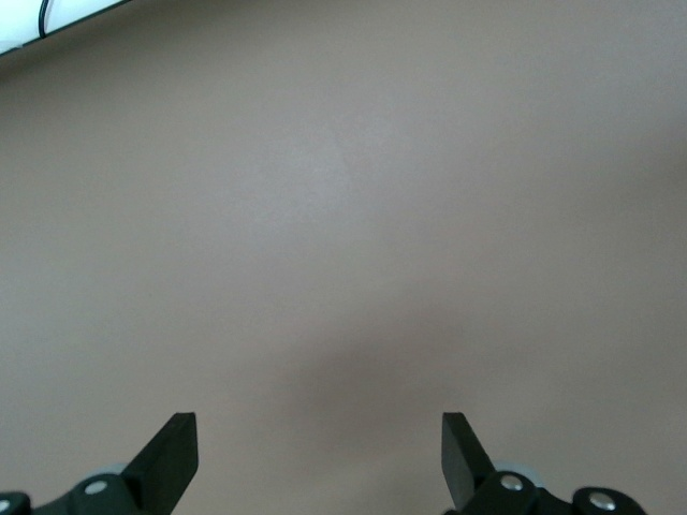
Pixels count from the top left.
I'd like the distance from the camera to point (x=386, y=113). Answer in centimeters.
~49.5 centimeters
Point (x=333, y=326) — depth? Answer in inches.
~19.9 inches
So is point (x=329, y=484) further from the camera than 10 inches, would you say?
yep
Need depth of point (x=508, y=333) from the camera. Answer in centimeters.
~50.9 centimeters
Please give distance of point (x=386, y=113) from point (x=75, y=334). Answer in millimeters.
~465 millimeters
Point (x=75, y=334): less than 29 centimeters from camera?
nope
